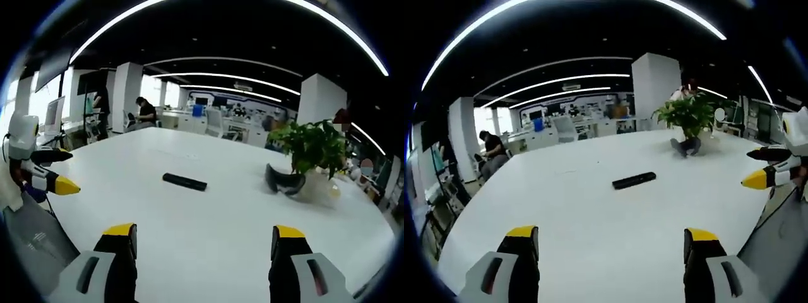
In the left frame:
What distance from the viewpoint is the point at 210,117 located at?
218.5 centimetres

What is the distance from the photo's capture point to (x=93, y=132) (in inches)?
65.99

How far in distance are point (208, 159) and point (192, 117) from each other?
2.434 metres

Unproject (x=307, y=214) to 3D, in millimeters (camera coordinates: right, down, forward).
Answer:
(349, 174, 319)

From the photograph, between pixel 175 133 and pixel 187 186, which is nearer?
pixel 187 186

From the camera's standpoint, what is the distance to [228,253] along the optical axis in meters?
0.214

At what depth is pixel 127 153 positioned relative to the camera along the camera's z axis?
0.594 m

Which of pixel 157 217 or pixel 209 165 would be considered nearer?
pixel 157 217

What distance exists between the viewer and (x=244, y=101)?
14.822ft

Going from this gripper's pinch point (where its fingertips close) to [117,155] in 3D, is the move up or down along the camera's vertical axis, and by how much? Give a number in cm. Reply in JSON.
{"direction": "up", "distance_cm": 8.9}

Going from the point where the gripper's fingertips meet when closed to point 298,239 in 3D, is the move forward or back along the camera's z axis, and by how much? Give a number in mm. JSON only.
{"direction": "back", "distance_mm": 62}

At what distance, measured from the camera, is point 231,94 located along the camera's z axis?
4628 millimetres

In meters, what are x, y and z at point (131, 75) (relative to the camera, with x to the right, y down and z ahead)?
(-2.150, -2.633, 2.964)

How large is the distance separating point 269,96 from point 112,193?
545.8 centimetres

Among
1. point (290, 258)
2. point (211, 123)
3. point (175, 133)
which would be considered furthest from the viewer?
point (211, 123)

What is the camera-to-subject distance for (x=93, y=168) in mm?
414

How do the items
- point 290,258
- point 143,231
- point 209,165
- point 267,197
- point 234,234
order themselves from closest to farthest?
point 290,258 → point 143,231 → point 234,234 → point 267,197 → point 209,165

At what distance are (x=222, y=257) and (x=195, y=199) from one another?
0.185m

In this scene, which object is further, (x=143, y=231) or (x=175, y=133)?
(x=175, y=133)

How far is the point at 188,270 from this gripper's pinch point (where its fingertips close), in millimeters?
144

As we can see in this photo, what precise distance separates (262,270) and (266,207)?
211 millimetres

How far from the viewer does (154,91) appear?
439.0 centimetres

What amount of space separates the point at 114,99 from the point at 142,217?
14.518 ft

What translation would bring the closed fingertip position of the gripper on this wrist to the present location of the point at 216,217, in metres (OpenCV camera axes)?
(0.022, 0.081, 0.178)

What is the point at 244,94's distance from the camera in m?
4.481

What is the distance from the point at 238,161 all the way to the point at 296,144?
317 millimetres

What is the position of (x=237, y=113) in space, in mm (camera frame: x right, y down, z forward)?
(1180, -1639, 4183)
